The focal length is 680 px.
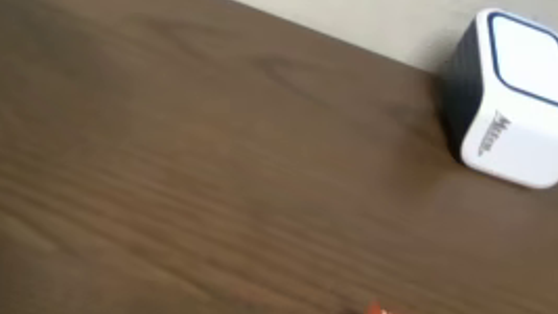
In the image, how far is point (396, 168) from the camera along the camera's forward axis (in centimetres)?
48.0

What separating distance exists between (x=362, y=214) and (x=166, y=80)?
0.516ft

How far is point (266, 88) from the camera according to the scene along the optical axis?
19.54 inches

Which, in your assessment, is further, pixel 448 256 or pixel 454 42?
pixel 454 42

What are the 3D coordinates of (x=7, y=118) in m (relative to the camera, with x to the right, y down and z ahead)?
(-0.149, -0.021, 0.363)

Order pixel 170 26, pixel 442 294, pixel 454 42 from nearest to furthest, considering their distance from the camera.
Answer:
1. pixel 442 294
2. pixel 170 26
3. pixel 454 42

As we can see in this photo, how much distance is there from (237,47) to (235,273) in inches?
9.31

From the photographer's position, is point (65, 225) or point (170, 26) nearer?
point (65, 225)

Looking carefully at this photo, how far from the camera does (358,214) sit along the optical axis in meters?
0.420

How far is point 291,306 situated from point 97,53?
0.220 meters

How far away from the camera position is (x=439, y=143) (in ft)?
1.758

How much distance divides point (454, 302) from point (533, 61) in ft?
0.743

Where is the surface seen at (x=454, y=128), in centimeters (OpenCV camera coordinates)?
(13.7, -2.3, 54.2)

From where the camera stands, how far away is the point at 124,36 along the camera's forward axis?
18.83 inches

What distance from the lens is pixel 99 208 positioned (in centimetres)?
33.9

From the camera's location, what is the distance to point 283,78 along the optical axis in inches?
20.38

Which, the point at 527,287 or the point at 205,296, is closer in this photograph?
the point at 205,296

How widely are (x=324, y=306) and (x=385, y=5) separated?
0.332m

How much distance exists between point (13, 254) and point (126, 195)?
7.2 cm

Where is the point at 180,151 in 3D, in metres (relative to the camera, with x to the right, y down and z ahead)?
(-0.059, -0.003, 0.400)

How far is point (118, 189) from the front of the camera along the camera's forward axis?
35.5 cm

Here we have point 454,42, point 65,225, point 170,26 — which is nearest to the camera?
point 65,225

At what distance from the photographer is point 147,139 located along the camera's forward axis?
39.6 cm
